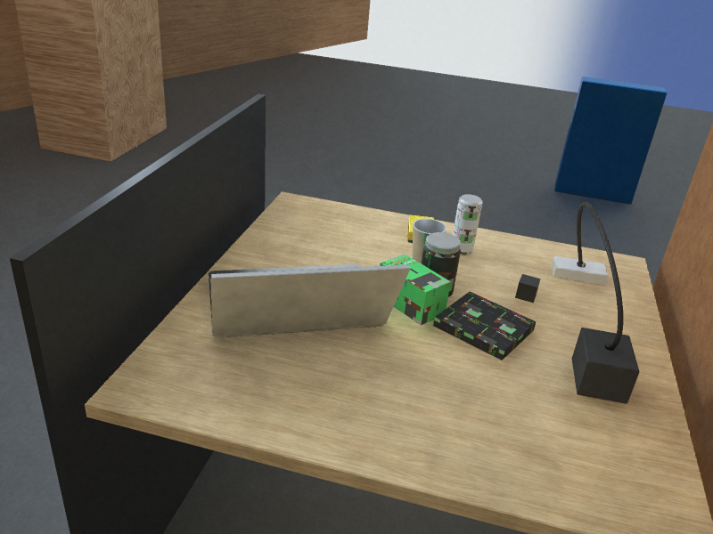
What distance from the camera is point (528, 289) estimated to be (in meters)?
1.352

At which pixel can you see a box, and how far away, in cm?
(420, 291), 123.3 cm

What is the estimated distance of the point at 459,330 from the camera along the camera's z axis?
1223 mm

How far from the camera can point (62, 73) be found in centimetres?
323.3

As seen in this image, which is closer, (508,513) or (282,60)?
(508,513)

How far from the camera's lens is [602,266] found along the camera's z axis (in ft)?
4.809

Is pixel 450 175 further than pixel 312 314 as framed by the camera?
Yes

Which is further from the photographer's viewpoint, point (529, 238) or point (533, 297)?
point (529, 238)

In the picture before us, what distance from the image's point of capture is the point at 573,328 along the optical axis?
4.237ft

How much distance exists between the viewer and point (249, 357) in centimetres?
113.7

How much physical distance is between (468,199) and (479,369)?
1.479 feet

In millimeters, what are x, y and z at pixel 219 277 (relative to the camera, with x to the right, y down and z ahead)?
(-211, 16, 1009)

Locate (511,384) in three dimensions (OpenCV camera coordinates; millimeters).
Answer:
(266, 204, 1128)

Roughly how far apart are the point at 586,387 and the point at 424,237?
1.489 feet

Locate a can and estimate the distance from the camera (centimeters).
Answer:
(467, 222), 146.8 centimeters

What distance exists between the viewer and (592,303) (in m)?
1.377

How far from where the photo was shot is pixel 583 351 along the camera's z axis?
3.687 feet

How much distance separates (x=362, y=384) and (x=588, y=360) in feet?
1.237

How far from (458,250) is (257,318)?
42.7 centimetres
